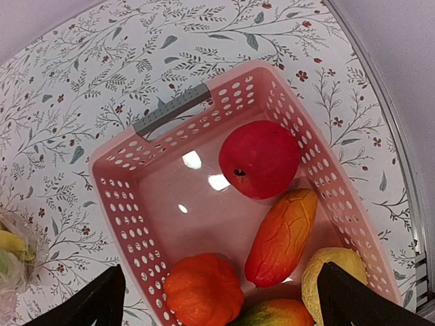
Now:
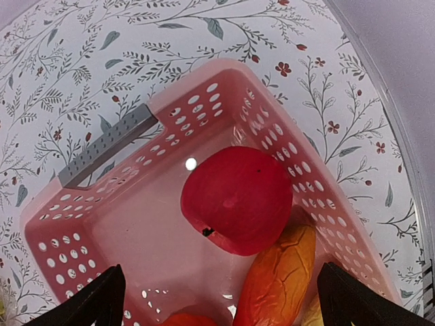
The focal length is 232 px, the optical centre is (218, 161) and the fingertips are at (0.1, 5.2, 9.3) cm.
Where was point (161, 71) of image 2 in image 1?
[209, 70]
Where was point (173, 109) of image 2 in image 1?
[222, 89]
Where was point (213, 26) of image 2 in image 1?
[251, 39]
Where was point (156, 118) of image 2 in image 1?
[210, 93]
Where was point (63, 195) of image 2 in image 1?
[132, 141]
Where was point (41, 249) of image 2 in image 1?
[102, 183]
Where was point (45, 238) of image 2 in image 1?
[106, 176]
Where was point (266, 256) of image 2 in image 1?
[277, 206]
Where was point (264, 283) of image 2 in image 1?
[273, 226]
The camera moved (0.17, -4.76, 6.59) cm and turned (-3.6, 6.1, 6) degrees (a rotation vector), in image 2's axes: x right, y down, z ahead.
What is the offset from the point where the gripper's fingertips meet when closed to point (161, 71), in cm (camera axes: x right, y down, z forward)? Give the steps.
Same point in image 1: (209, 70)
Lens distortion: small
Without the rotation = (209, 70) rotated by (3.6, -6.1, -6) degrees = (173, 54)
Parallax in y = 54 - 71 = -17 px
Pixels from centre = 54 - 161 = -107 px
Depth = (focal length * move down - pixels from centre * move ahead) / parallax = (232 * (-4.76) - (-107) * 6.59) / (-17) = (-1104.32 - (-705.13)) / (-17) = -399.19 / (-17) = 23.5 cm
Right of the camera ≈ -6.2 cm
Down from the camera ≈ -9.8 cm
From the fingertips = (right, down, depth) - fingertips = (-6.2, -9.8, 23.5) - (0.1, 5.2, 9.3) = (-6.3, -15.0, 14.2) cm
Is that point where the fingertips would close? no
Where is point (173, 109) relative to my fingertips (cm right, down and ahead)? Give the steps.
Same point in image 1: (222, 89)
Lens distortion: small
Without the rotation = (222, 89) rotated by (3.6, -6.1, -6) degrees = (189, 74)
Parallax in y = 74 - 109 = -35 px
Pixels from centre = 74 - 161 = -87 px
Depth = (focal length * move down - pixels from centre * move ahead) / parallax = (232 * (-4.76) - (-87) * 6.59) / (-35) = (-1104.32 - (-573.33)) / (-35) = -530.99 / (-35) = 15.2 cm
Right of the camera = (x - centre x) * depth / focal length = (173 - 218) * 15.2 / 232 = -2.9 cm
Down from the camera = (y - centre y) * depth / focal length = (109 - 161) * 15.2 / 232 = -3.4 cm
From the fingertips = (right, down, depth) - fingertips = (-2.9, -3.4, 15.2) - (0.1, 5.2, 9.3) = (-3.0, -8.6, 5.9) cm
Is that point where the fingertips would close? no
